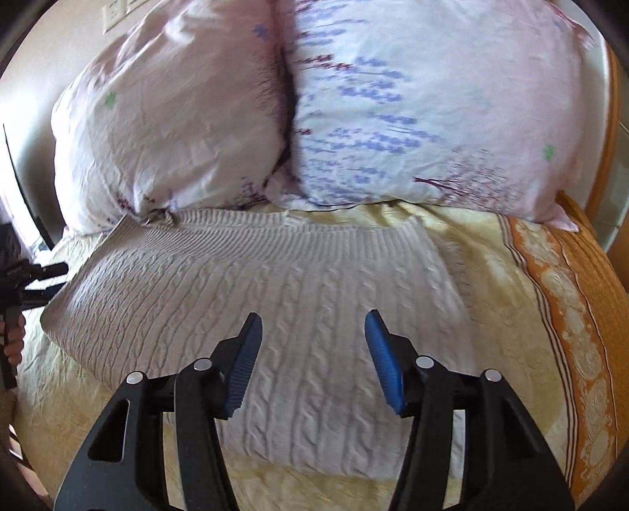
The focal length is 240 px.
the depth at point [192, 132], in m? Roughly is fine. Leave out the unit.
0.22
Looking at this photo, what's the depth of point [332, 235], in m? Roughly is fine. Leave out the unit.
0.25
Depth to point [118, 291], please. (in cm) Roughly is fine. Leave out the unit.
19
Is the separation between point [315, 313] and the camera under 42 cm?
Yep
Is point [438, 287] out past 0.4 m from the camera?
Nope
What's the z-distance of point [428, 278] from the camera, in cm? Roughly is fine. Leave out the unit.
17
